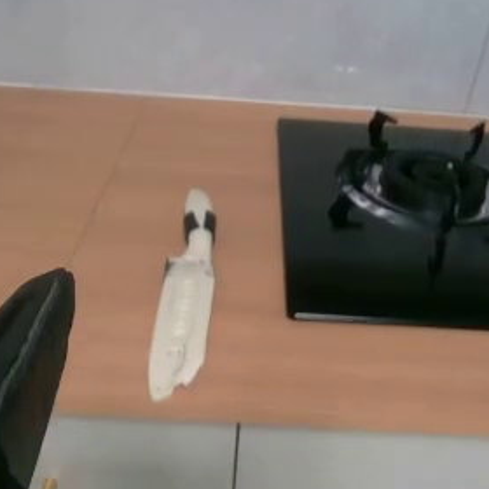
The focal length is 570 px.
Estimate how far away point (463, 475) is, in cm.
41.3
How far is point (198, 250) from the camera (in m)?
0.49
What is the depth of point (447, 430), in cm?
37.7
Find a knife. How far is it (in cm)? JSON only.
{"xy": [179, 344], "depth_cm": 40.2}
